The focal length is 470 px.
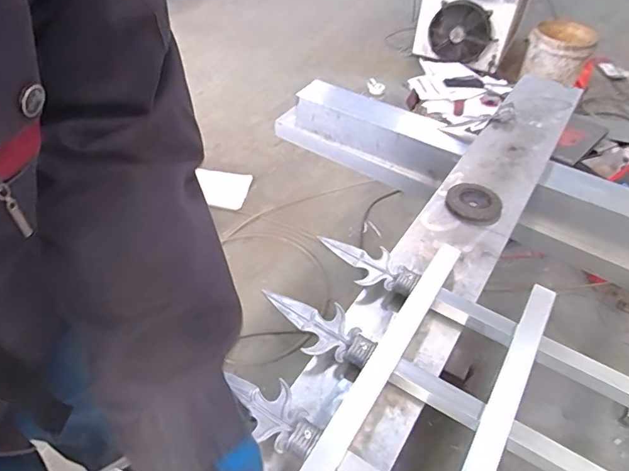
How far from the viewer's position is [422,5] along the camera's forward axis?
2100 millimetres

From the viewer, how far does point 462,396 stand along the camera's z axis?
1.787ft

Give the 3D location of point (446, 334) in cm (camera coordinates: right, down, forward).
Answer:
(18.2, 13.6, 64.6)

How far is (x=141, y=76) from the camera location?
31.1cm

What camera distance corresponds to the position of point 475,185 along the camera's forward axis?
2.719 feet

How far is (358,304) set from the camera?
682 mm

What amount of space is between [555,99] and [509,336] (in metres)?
0.67

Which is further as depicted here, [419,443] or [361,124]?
[419,443]

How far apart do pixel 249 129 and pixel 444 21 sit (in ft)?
3.24

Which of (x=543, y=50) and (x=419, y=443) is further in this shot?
(x=543, y=50)

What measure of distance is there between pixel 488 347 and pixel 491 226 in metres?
0.67

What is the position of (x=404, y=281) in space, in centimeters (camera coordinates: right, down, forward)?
(12.7, 6.5, 65.8)

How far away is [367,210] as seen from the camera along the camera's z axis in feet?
5.54

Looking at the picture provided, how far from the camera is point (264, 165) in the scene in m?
1.95

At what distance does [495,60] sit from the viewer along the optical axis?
2035mm

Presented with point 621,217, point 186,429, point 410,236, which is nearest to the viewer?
point 186,429

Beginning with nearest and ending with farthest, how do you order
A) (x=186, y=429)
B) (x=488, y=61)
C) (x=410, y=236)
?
1. (x=186, y=429)
2. (x=410, y=236)
3. (x=488, y=61)

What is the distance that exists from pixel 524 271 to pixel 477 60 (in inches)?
41.12

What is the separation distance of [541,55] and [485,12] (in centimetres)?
29.8

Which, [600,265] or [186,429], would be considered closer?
[186,429]

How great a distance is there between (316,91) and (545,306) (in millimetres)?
737

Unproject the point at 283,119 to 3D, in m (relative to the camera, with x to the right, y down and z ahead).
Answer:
(-0.080, -0.300, 1.205)

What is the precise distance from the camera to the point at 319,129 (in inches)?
45.48
